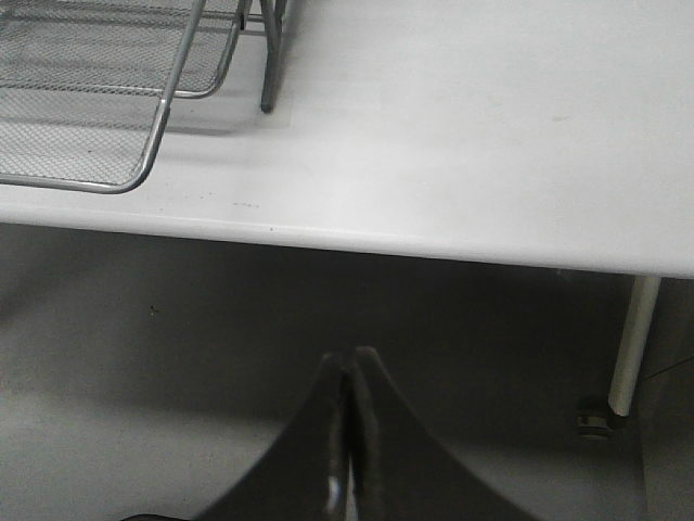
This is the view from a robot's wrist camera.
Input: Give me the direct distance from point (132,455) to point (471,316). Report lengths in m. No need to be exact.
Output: ~0.74 meters.
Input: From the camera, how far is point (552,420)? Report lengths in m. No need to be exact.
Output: ~1.04 meters.
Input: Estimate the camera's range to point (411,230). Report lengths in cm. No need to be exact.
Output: ~40 centimeters.
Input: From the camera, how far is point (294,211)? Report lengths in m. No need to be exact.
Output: ~0.42 meters.
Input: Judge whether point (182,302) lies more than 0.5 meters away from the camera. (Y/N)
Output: Y.
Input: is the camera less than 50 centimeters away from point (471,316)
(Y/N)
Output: N.
